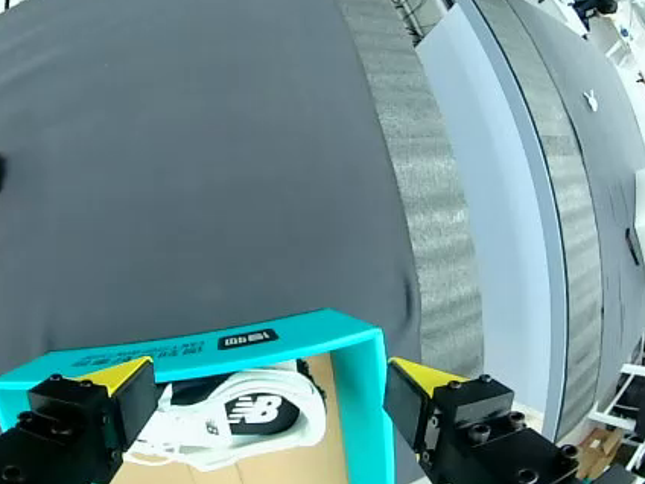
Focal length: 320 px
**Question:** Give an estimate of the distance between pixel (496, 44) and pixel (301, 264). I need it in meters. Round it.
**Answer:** 0.71 m.

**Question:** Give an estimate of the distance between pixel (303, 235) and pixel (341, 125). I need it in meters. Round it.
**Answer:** 0.16 m.

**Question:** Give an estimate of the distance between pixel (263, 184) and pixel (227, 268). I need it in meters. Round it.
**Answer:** 0.11 m.

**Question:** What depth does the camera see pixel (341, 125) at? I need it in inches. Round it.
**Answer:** 16 in.

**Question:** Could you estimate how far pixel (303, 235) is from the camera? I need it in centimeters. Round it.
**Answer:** 39 cm.

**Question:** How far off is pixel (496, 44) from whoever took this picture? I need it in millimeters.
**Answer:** 588 mm.

